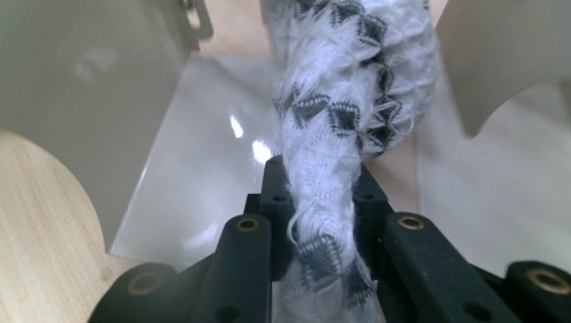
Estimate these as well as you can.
<question>Who's farther from the camera here, the spot at (166, 73) or the white-and-black patterned cloth near (337, 135)?</question>
<answer>the spot at (166, 73)</answer>
<question>Work out how far the spot at (542, 160) is from the camera's viewpoint. A rough figure will do.</question>
<answer>about 16 cm</answer>
<question>From the camera's point of view, is the spot at (253, 136) or the spot at (361, 236) farther away?</question>
<answer>the spot at (253, 136)</answer>
<question>What depth would a depth sensor at the camera report for the spot at (117, 98)? A rough figure will do.</question>
<answer>about 14 cm</answer>
<question>What's the length of the vector from the white-and-black patterned cloth near (337, 135) to the spot at (457, 170)? A rough figure will do.</question>
<answer>about 11 cm</answer>
<question>From the camera, how far is the spot at (121, 241)? A rough figure will do.</question>
<answer>about 15 cm</answer>
<question>Is the spot at (457, 170) more distant from the camera than 9.1 cm? Answer yes or no.</question>
<answer>yes</answer>
